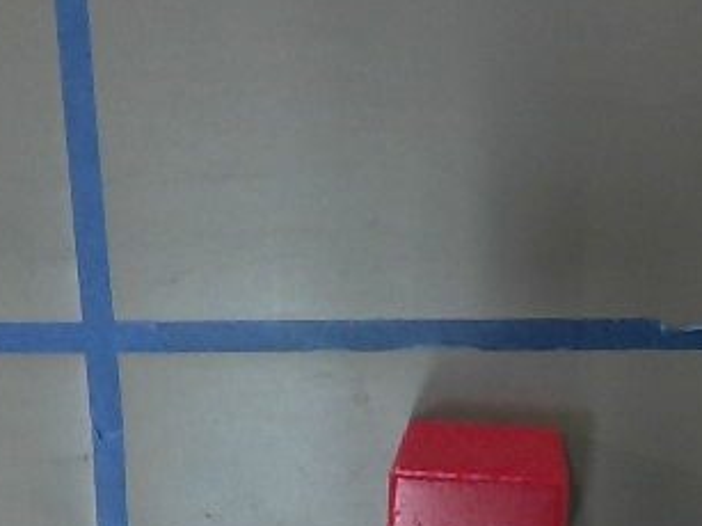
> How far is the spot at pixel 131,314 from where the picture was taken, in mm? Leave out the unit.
342
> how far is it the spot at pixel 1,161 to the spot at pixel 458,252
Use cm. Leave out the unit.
14.3
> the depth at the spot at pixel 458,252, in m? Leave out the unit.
0.324
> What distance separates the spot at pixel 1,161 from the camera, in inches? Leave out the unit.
13.5
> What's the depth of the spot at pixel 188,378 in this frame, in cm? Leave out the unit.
34.2
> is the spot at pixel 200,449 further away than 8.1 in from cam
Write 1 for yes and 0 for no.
1
